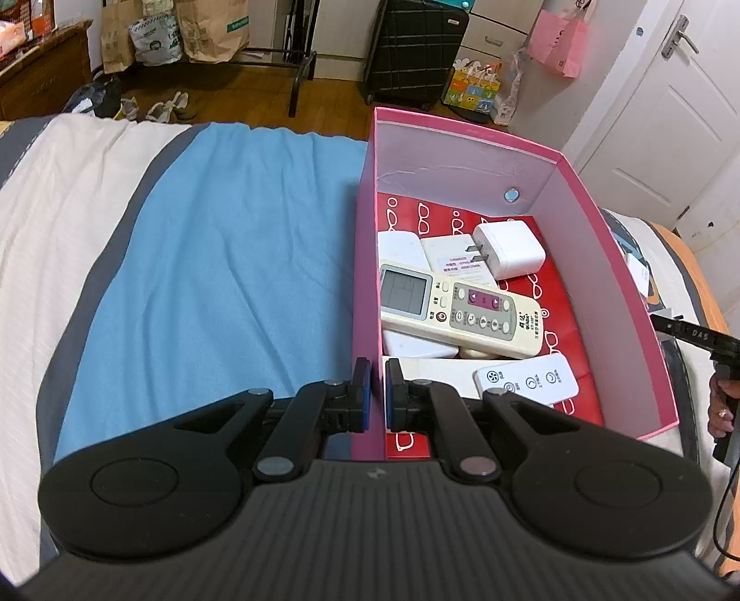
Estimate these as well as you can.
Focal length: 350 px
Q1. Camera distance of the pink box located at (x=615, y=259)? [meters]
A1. 0.235 metres.

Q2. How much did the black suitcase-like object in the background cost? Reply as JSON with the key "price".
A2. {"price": "can't tell from the photo"}

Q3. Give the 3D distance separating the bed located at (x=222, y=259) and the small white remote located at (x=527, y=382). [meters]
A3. 0.264 metres.

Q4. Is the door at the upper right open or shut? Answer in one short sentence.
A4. The door appears to be shut.

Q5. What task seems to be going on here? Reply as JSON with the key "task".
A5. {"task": "picking up or placing small electronic items in a pink box with a gripper"}

